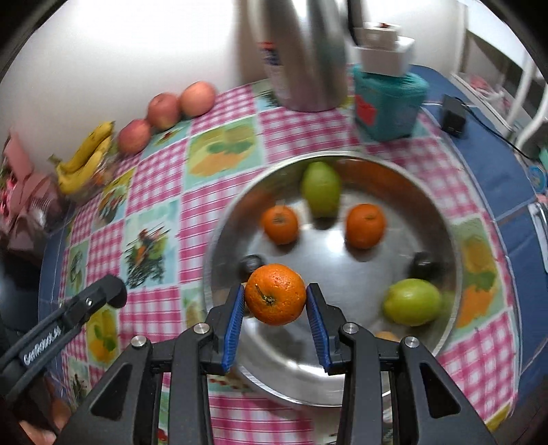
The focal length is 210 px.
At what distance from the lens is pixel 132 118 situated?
0.353 m

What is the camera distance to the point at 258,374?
14.2 centimetres

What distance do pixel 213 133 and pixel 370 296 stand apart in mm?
314

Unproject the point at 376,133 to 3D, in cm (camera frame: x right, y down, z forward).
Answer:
(12.9, -12.7, 21.7)

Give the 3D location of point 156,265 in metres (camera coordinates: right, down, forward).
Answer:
(-0.149, 0.038, 0.236)

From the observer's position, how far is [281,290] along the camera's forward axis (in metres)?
0.104

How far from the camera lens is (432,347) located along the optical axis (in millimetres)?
115

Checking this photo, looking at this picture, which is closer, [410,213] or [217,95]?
[410,213]

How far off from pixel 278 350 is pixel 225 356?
0.123 meters

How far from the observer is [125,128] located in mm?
311

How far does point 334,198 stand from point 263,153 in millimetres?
125

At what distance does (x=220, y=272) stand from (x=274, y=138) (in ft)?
0.616

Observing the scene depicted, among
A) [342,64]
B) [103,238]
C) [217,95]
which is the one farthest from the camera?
[217,95]

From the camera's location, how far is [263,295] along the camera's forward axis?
0.105m

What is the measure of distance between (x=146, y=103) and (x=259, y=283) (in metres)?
0.474

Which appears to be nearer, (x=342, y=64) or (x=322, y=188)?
(x=322, y=188)

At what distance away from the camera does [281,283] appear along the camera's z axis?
4.19 inches

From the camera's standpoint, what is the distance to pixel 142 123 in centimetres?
32.3

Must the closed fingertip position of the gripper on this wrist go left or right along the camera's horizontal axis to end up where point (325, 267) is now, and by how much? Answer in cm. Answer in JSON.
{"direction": "right", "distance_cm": 4.7}

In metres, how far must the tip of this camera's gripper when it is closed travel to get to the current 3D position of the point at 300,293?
0.026

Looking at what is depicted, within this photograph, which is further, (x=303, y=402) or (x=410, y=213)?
(x=410, y=213)

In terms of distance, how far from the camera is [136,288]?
0.762ft

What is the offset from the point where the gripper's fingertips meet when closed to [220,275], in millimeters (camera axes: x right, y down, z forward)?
(-50, 0, 59)

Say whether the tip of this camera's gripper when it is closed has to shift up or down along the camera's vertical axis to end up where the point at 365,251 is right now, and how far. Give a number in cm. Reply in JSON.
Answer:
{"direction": "up", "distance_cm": 2.1}

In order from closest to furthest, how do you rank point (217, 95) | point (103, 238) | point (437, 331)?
point (437, 331) → point (103, 238) → point (217, 95)

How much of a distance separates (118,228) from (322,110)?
375 millimetres

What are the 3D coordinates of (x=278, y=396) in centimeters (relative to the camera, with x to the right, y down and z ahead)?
(0.4, 12.2, 12.6)
